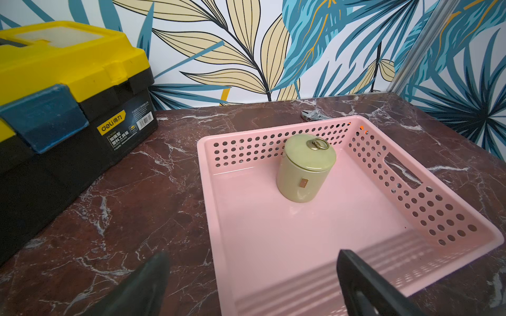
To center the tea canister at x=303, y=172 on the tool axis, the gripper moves 7.5 centimeters right and 4.9 centimeters down.
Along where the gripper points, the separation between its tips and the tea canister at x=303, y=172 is 16.1 centimeters.
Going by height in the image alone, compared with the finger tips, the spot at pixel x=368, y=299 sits lower.
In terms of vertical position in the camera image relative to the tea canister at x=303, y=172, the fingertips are further down.
